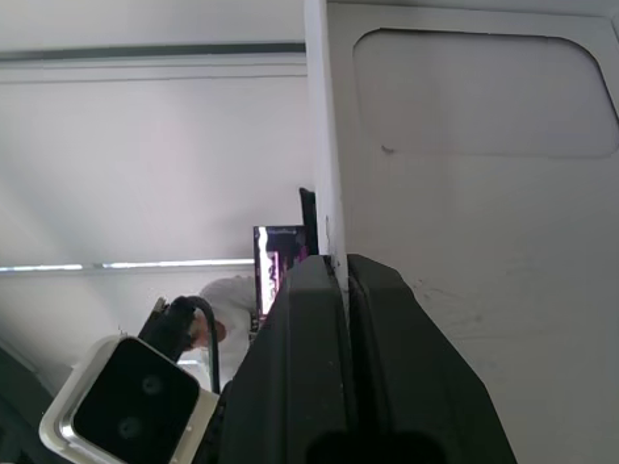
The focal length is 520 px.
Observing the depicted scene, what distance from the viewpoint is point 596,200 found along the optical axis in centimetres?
14.6

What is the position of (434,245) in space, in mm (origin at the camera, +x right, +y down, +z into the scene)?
(31, 3, 130)

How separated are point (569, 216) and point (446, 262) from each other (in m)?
0.040

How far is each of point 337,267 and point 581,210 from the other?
85 mm

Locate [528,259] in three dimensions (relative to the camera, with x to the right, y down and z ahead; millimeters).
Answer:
(55, 7, 132)

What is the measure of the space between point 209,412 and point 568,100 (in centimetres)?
17.5

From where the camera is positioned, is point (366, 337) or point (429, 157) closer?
point (366, 337)

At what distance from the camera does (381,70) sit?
6.05 inches

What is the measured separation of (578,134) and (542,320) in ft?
0.213

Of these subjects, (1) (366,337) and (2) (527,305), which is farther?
(2) (527,305)

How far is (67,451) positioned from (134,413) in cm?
2.6

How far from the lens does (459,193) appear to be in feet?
0.453

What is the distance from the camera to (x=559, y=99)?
0.532 feet

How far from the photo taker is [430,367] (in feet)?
0.222

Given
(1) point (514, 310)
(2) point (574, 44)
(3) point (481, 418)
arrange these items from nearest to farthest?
(3) point (481, 418), (1) point (514, 310), (2) point (574, 44)

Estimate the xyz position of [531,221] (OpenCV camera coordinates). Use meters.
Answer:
(0.058, -0.003, 0.138)

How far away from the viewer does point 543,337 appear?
0.123 meters

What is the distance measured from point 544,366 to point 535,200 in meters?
0.045

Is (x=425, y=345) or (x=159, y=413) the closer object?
(x=425, y=345)

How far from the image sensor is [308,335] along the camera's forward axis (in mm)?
71

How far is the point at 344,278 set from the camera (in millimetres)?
90

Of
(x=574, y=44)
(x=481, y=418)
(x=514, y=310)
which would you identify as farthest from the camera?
(x=574, y=44)

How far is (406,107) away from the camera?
149 mm
